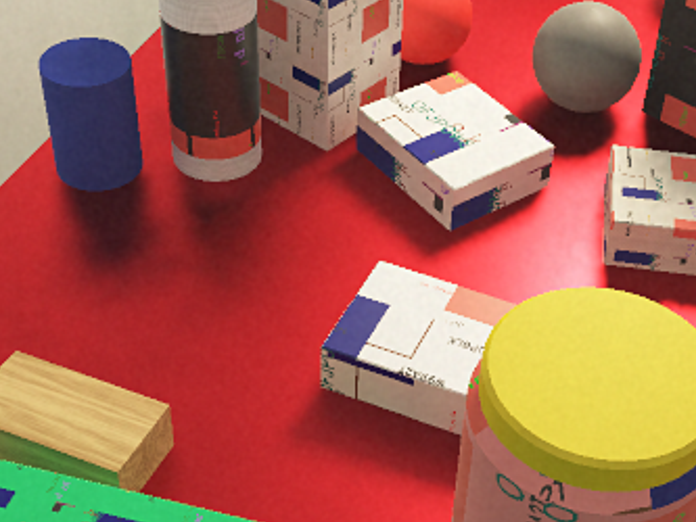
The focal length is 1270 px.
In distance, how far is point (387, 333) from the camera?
58.9 cm

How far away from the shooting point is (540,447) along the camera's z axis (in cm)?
38.9

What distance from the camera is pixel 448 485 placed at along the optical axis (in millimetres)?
559

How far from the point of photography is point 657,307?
0.43 m

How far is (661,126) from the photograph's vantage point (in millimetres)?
765

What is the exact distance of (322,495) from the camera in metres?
0.56

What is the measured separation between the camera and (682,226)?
645 millimetres
